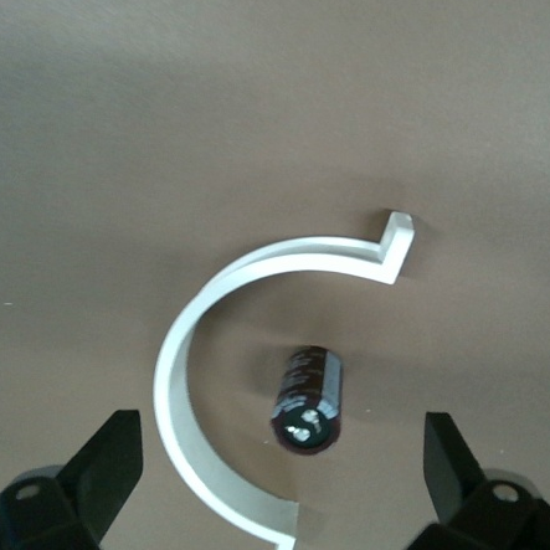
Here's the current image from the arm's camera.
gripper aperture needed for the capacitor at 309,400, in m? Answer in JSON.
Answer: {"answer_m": 0.03}
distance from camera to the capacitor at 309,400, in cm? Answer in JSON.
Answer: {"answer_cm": 20}
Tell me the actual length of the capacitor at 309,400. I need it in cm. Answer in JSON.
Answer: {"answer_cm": 5}
